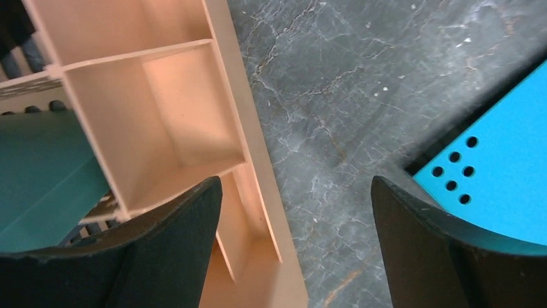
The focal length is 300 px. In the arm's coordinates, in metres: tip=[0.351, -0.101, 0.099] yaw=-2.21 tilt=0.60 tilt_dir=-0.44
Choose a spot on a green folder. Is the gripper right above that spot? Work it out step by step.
Green folder: pixel (54, 186)
Going straight down, the gripper lands at: (313, 136)
Gap right in the picture: about -0.118 m
Gap up in the picture: about 0.001 m
Picture right, in the arm's axes = (cos(yaw), sin(yaw)) = (cos(-2.21), sin(-2.21)) = (-0.597, -0.803)
Picture up, in the arm's axes = (-sin(yaw), cos(yaw)) = (0.803, -0.597)
Move = gap right * picture right + gap up * picture up = -0.118 * (-0.597, -0.803) + 0.001 * (0.803, -0.597) = (0.071, 0.094) m
New position = tip + move = (0.351, -0.101) + (0.071, 0.094) = (0.422, -0.007) m
Length of the move = sqrt(0.071^2 + 0.094^2) = 0.118 m
Lined up (within 0.02 m)? 0.118 >= 0.02, so no
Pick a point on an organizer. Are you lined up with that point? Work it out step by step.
Organizer: pixel (136, 33)
Going straight down, the gripper lands at: (313, 136)
Gap right in the picture: about -0.114 m
Gap up in the picture: about 0.076 m
Picture right, in the arm's axes = (cos(yaw), sin(yaw)) = (cos(-2.21), sin(-2.21)) = (-0.597, -0.803)
Picture up, in the arm's axes = (-sin(yaw), cos(yaw)) = (0.803, -0.597)
Move = gap right * picture right + gap up * picture up = -0.114 * (-0.597, -0.803) + 0.076 * (0.803, -0.597) = (0.129, 0.046) m
New position = tip + move = (0.351, -0.101) + (0.129, 0.046) = (0.480, -0.055) m
Length of the move = sqrt(0.129^2 + 0.046^2) = 0.137 m
Lined up (within 0.02 m)? 0.137 >= 0.02, so no
